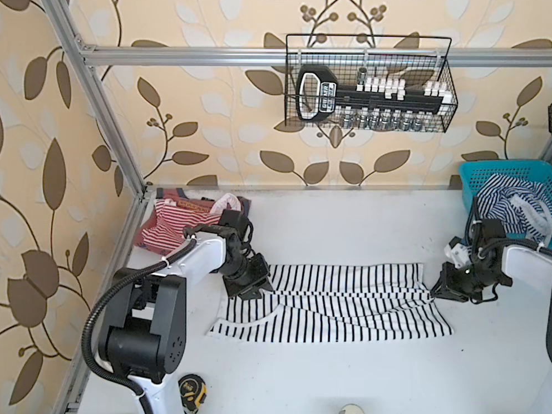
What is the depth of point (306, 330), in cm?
93.6
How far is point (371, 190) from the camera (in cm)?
124.3
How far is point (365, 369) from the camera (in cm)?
91.4
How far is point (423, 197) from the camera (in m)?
1.23
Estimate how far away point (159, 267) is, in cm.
55.4
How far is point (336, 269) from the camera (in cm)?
103.1
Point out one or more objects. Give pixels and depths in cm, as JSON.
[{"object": "black tool set in basket", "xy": [372, 102], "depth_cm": 85.0}]
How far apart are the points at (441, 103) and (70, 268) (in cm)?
89.5
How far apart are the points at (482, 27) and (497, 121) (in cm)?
27.9
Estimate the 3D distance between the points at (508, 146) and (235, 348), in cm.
90.6
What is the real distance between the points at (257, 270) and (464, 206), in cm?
66.6
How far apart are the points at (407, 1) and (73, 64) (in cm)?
75.2
